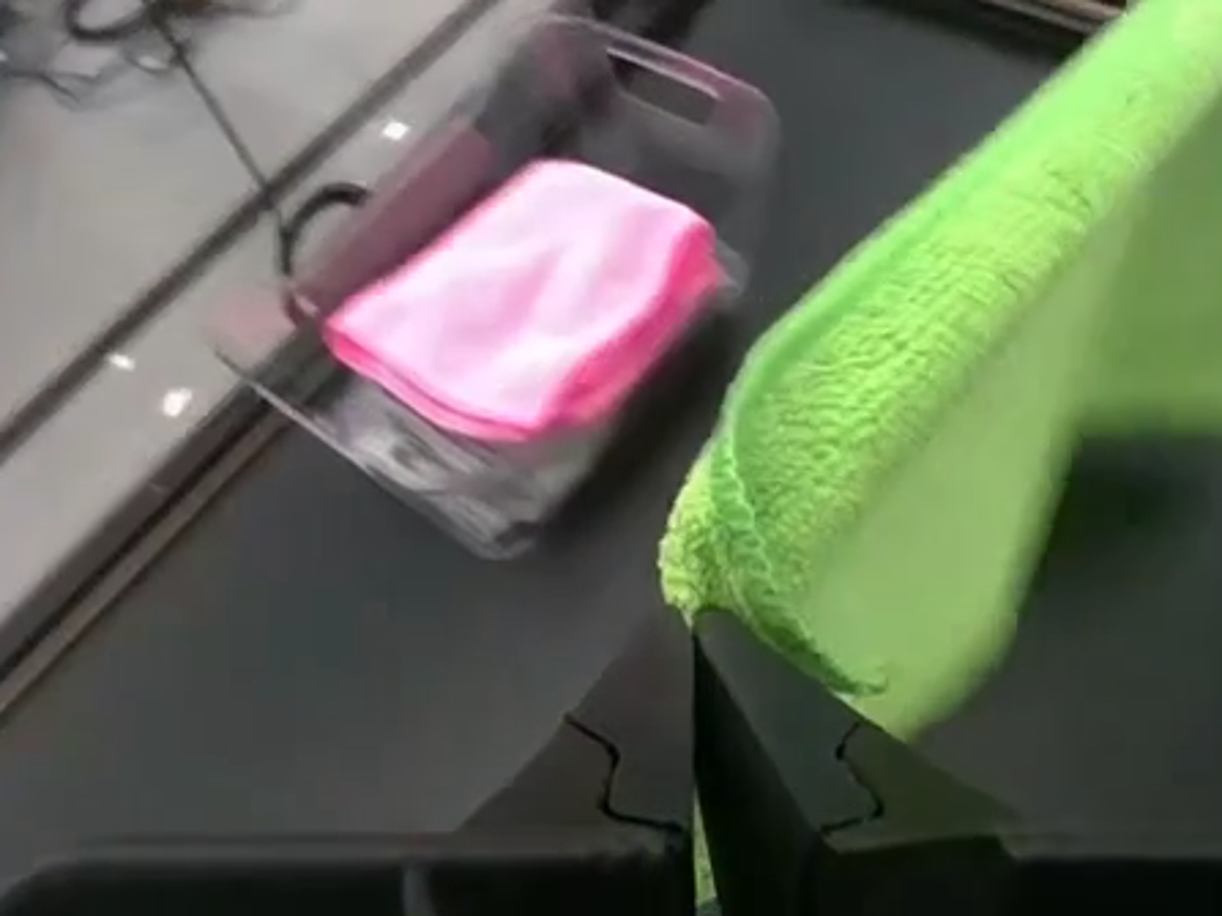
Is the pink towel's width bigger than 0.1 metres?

Yes

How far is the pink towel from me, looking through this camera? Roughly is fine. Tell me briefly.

In camera coordinates, the pink towel has a depth of 0.43 metres.

